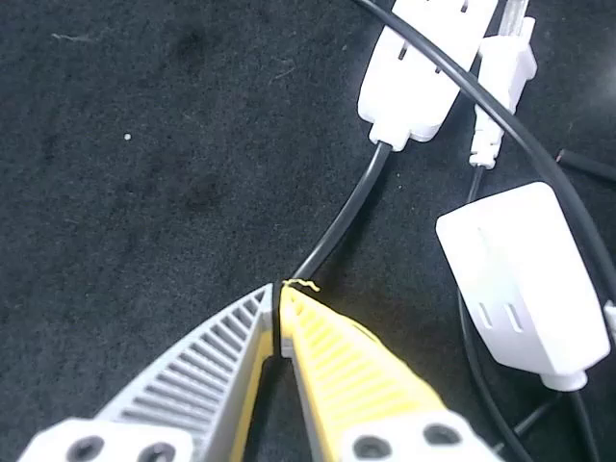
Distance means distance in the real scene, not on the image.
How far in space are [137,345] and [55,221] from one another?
0.169 ft

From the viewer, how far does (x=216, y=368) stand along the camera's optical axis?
9.4 cm

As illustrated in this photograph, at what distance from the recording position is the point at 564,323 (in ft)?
0.348

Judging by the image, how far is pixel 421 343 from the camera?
0.142 meters

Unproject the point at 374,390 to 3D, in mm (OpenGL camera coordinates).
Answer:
(16, -33, -88)

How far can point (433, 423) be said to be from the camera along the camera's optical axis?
0.075 meters

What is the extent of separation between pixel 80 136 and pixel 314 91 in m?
0.085

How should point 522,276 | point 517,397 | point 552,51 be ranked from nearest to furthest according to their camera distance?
1. point 522,276
2. point 517,397
3. point 552,51

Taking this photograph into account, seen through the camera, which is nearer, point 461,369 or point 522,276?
point 522,276

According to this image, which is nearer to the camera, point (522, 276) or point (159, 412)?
point (159, 412)

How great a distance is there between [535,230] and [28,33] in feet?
0.606

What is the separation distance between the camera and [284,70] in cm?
15.9

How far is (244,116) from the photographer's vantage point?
156 millimetres

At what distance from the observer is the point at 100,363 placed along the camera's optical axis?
14.3 centimetres

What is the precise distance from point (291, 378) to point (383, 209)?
64mm

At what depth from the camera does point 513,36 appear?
5.45 inches

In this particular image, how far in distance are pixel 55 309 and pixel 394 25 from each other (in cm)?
14.5

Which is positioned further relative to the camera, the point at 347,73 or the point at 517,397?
the point at 347,73

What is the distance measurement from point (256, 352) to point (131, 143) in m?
0.090

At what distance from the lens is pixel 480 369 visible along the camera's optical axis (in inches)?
5.47

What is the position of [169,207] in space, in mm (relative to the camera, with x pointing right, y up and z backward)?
(-44, 6, -151)

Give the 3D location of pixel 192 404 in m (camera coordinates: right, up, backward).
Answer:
(-0.020, -0.035, -0.085)

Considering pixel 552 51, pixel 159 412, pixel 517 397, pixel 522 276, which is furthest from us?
pixel 552 51
